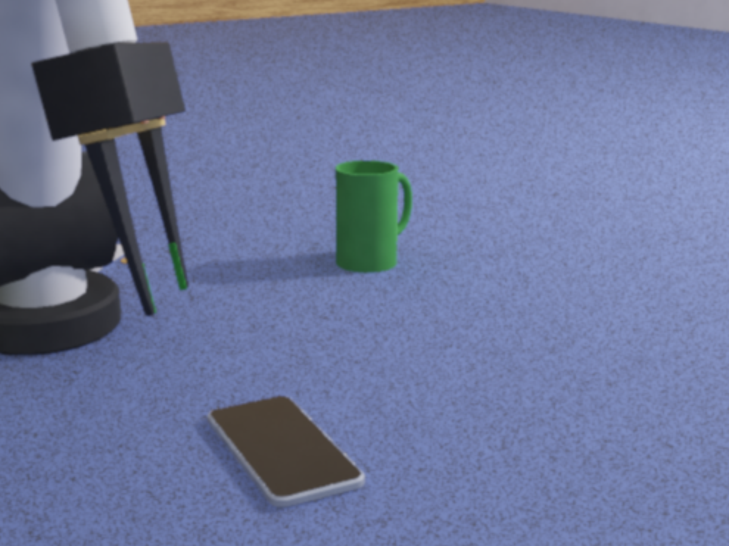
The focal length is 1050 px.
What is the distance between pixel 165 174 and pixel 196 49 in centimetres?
211.7

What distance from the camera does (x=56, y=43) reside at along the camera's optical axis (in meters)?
0.826

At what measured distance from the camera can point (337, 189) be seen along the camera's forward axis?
1111 millimetres

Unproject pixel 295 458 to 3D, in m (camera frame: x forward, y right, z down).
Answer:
(0.734, -0.048, 0.130)

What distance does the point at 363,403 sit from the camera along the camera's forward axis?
831 millimetres

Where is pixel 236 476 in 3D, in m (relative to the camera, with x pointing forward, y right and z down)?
(0.727, -0.089, 0.141)

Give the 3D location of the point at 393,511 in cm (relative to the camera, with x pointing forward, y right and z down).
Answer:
(68.6, 1.9, 15.6)

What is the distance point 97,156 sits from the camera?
0.635m

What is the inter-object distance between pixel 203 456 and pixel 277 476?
6.9 cm

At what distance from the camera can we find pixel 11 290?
92.4 centimetres

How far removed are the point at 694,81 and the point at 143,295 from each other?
6.234 feet

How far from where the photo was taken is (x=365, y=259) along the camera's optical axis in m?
1.117

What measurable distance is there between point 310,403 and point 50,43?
1.146 ft

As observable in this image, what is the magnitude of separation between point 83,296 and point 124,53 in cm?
37.1

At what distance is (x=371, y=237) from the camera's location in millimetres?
1109

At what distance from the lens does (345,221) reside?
1.112m

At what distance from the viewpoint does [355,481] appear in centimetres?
70.7

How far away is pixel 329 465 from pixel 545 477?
0.150 m
